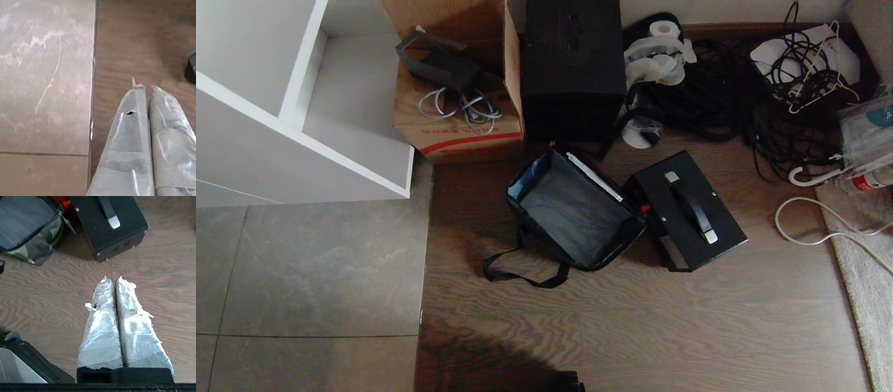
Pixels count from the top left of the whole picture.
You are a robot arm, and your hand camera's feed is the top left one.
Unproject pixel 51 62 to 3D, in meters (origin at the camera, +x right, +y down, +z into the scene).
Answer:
(-0.086, -0.067, 0.666)

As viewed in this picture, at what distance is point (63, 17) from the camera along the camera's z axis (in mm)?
684

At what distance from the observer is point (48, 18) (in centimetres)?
68.4

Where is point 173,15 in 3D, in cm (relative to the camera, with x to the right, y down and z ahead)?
(15.1, -16.1, 67.1)

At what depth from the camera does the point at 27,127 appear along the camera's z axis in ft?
2.107

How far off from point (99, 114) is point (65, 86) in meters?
0.082

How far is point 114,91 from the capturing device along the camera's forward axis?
65.1 centimetres

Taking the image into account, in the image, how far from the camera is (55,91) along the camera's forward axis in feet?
2.147

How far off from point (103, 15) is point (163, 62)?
5.94 inches

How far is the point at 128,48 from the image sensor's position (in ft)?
2.181

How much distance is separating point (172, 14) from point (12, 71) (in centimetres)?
32.9

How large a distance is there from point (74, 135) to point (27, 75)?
0.478 feet

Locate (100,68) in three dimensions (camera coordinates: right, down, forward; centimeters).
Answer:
(0.9, -5.7, 66.1)

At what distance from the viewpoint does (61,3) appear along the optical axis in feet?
2.261

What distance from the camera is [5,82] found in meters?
0.662

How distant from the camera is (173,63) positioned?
654mm
